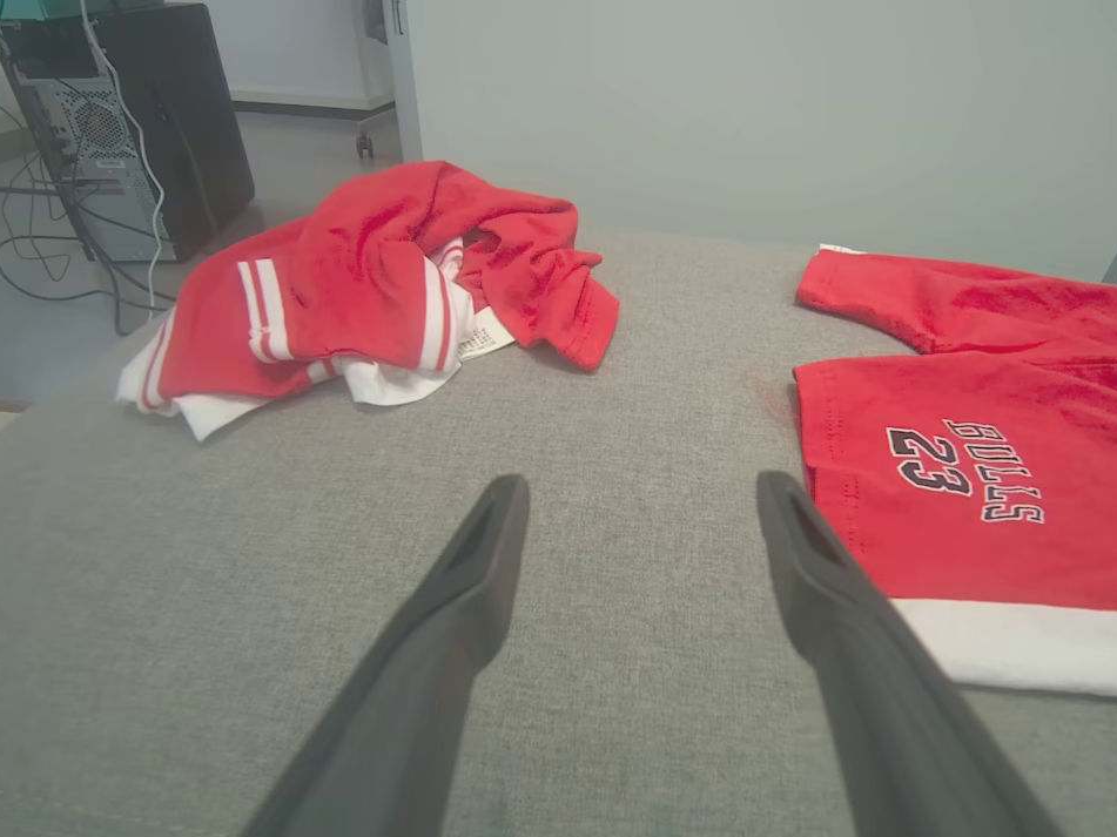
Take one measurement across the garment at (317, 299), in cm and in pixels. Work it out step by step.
Actual span ≈ 20.4 cm
Edges: (162, 327), (580, 252)
Span in pixels = √((580 - 162)² + (327 - 252)²) = 425 px
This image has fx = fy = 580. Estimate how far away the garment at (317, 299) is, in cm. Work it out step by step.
Distance = focal length · actual span / span in pixels = 580 · 20.4 / 425 = 27.8 cm
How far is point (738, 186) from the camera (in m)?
0.734
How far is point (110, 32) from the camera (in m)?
0.933
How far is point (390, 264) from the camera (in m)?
0.276
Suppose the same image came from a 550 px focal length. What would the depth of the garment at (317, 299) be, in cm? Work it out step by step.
Distance = focal length · actual span / span in pixels = 550 · 20.4 / 425 = 26.4 cm
